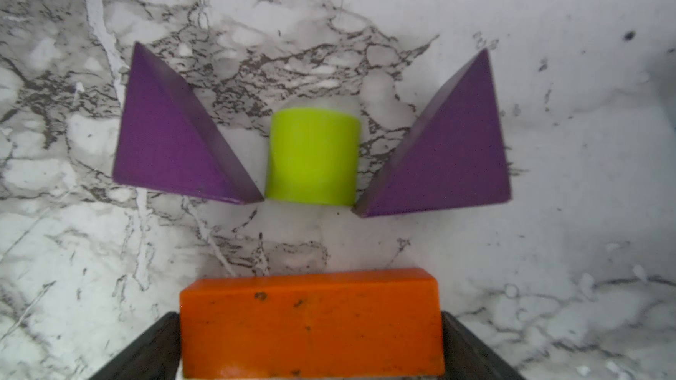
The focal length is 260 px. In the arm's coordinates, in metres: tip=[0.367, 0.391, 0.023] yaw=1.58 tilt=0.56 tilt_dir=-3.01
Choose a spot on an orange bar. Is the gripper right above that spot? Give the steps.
Orange bar: pixel (309, 332)
Going straight down, the gripper lands at: (311, 333)
Error right in the picture ≈ 0.000 m
Error up in the picture ≈ 0.005 m
Picture right, in the arm's axes = (cos(yaw), sin(yaw)) = (cos(1.58), sin(1.58)) = (-0.009, 1.000)
Picture up, in the arm's axes = (-sin(yaw), cos(yaw)) = (-1.000, -0.009)
Move = error right × picture right + error up × picture up = 0.000 × (-0.009, 1.000) + 0.005 × (-1.000, -0.009) = (-0.005, 0.000) m
Target = tip + move = (0.367, 0.391) + (-0.005, 0.000) = (0.362, 0.391) m
Length of the move = √((-0.005)² + 0.000²) = 0.005 m
Lined up (within 0.02 m)? 0.005 < 0.02, so yes
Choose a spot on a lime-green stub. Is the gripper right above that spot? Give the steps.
Lime-green stub: pixel (314, 156)
Going straight down, the gripper lands at: (311, 333)
Error right in the picture ≈ 0.002 m
Error up in the picture ≈ 0.059 m
Picture right, in the arm's axes = (cos(yaw), sin(yaw)) = (cos(1.58), sin(1.58)) = (-0.009, 1.000)
Picture up, in the arm's axes = (-sin(yaw), cos(yaw)) = (-1.000, -0.009)
Move = error right × picture right + error up × picture up = 0.002 × (-0.009, 1.000) + 0.059 × (-1.000, -0.009) = (-0.059, 0.001) m
Target = tip + move = (0.367, 0.391) + (-0.059, 0.001) = (0.308, 0.392) m
Length of the move = √((-0.059)² + 0.001²) = 0.059 m
Lined up (within 0.02 m)? 0.059 ≥ 0.02, so no
